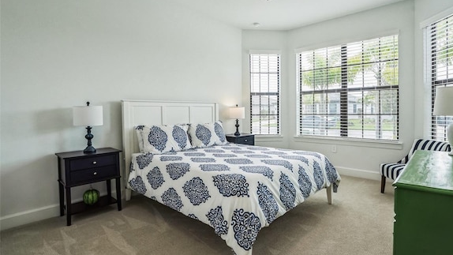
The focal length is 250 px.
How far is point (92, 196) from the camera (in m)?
2.934
